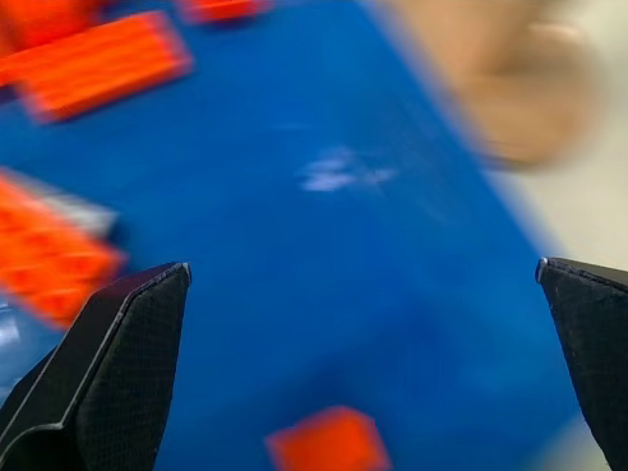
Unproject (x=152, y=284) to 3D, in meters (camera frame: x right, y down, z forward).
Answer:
(-0.027, 0.008, 0.083)

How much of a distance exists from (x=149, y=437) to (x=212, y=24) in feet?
0.71

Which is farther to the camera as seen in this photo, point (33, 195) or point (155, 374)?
point (33, 195)

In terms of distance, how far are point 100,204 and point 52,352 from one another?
13.9 cm

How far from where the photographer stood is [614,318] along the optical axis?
0.08 m

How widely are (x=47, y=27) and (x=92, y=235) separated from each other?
0.323ft

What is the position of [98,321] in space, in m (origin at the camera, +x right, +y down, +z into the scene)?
(-0.031, 0.012, 0.070)

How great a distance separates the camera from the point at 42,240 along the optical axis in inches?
7.02

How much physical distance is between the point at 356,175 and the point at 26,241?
0.14 metres

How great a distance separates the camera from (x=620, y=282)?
83 millimetres

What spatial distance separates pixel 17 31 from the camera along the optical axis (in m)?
0.20

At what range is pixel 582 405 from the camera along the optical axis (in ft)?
0.30

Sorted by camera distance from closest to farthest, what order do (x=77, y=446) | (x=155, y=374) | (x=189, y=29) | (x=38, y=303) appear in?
(x=77, y=446) → (x=155, y=374) → (x=38, y=303) → (x=189, y=29)

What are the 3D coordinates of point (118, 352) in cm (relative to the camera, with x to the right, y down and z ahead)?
(-2.6, 1.6, 6.6)

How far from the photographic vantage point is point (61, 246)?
179mm

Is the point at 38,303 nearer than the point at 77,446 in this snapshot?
No

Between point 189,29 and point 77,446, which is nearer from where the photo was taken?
point 77,446

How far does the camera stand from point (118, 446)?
0.214 feet

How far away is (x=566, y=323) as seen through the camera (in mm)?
97

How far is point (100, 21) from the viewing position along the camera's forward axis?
0.729 ft

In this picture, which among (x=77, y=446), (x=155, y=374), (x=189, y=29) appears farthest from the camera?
(x=189, y=29)

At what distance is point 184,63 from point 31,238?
10.7cm

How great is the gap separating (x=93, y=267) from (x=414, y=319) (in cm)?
12.4
